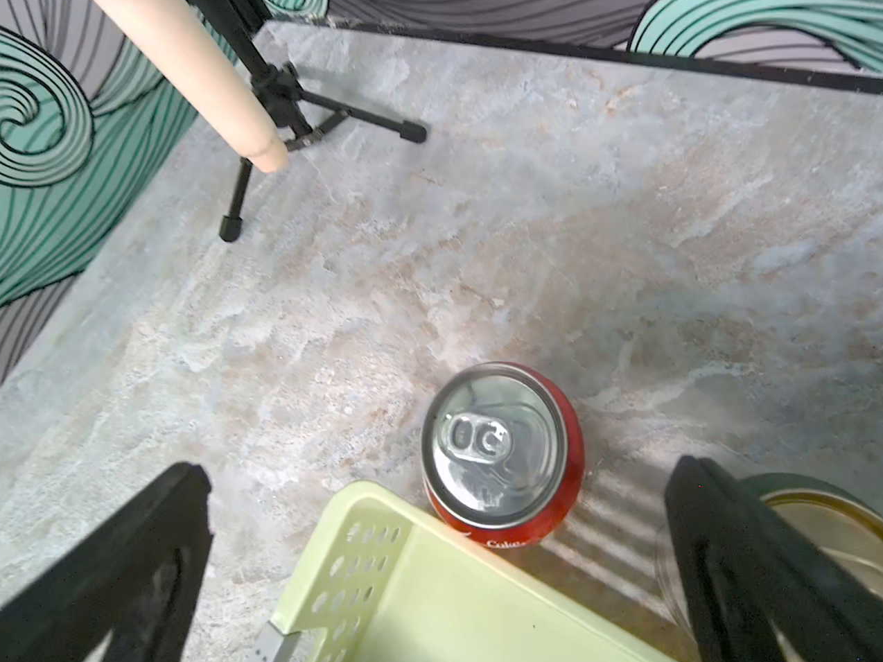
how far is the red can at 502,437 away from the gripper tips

8.4 cm

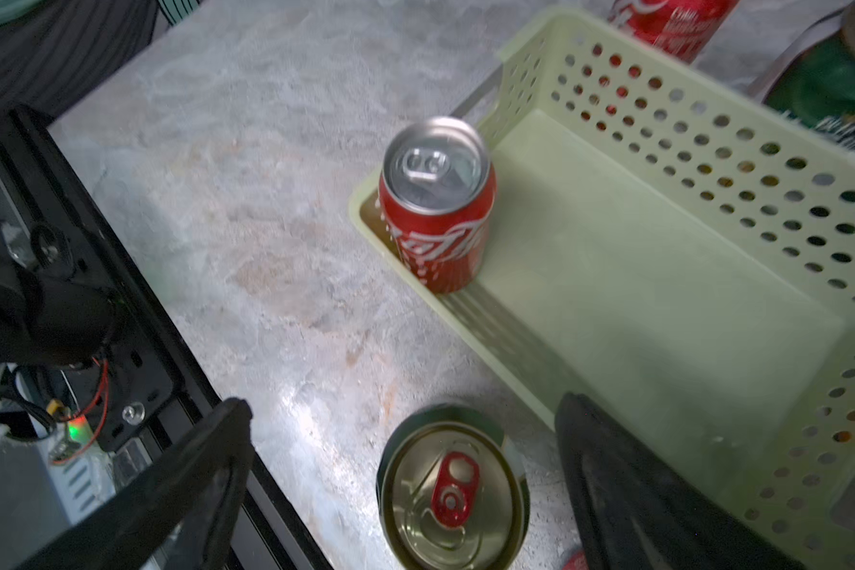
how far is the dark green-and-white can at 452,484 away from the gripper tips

7.9 cm

